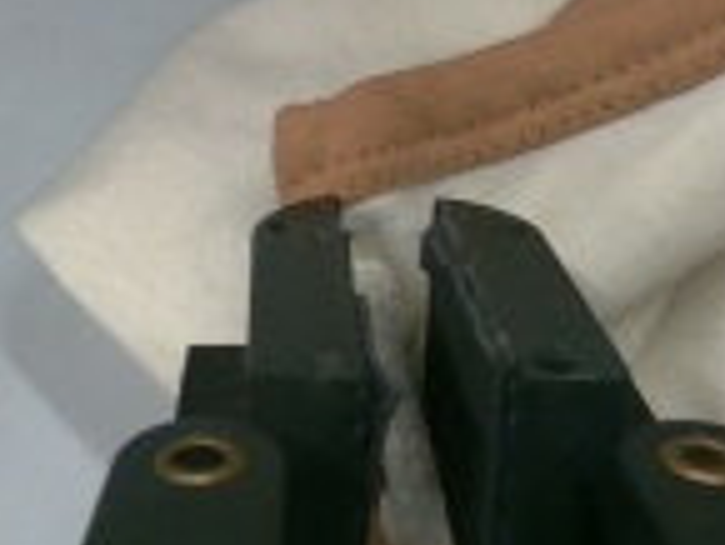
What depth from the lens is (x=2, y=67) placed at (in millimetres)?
175

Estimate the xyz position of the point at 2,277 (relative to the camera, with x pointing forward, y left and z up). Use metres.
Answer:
(0.154, 0.052, -0.001)

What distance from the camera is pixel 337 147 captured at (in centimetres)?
11.9

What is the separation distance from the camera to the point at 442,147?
0.119 metres

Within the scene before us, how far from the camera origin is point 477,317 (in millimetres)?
85

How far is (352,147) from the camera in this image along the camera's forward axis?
0.389 feet

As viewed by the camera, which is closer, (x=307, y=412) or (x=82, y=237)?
(x=307, y=412)

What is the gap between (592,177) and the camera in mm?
114

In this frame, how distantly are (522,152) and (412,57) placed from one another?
2.3 centimetres

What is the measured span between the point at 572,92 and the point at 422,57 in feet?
0.076

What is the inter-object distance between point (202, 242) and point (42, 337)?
38mm

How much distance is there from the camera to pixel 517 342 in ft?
0.262

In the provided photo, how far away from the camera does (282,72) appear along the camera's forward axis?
0.134 metres

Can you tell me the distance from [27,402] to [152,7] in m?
0.069

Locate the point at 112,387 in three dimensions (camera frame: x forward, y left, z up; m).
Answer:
(0.139, 0.033, -0.015)

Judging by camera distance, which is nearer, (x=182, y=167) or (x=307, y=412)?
(x=307, y=412)

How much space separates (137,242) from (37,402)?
32mm

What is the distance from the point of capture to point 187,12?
0.173 metres

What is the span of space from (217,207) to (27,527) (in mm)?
47

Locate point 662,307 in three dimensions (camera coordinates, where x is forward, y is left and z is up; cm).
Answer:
(11.6, -3.1, -0.4)
